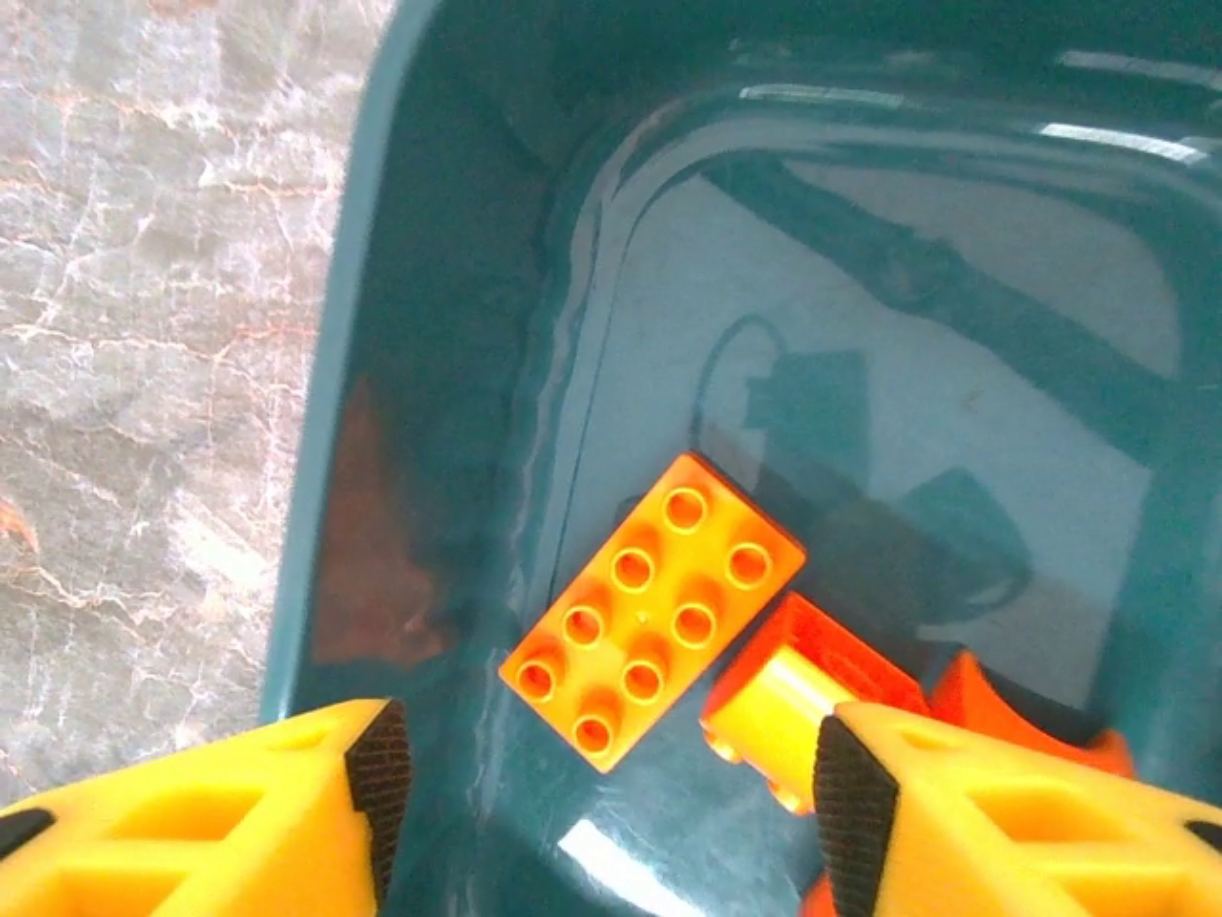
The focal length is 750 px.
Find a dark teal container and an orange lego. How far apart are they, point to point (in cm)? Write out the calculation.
Dark teal container: pixel (884, 253), depth ≈ 14.6 cm
Orange lego: pixel (694, 562), depth ≈ 14.8 cm
Offset in the image plane ≈ 7.1 cm
Depth offset = 14.8 - 14.6 = 0.2 cm
Straight-line distance = sqrt(offset in the image plane^2 + depth offset^2) = sqrt(7.1^2 + 0.2^2) = 7.1 cm
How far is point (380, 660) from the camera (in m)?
0.13
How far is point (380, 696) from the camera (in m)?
0.14
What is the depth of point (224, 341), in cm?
18.8
